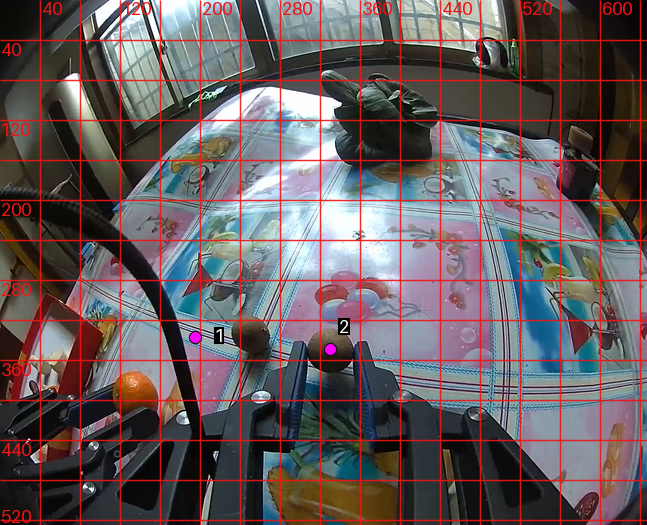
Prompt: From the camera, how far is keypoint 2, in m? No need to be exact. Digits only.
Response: 0.11

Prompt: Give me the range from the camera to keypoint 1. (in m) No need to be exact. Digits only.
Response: 0.16

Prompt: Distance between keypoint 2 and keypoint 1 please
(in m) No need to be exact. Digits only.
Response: 0.11

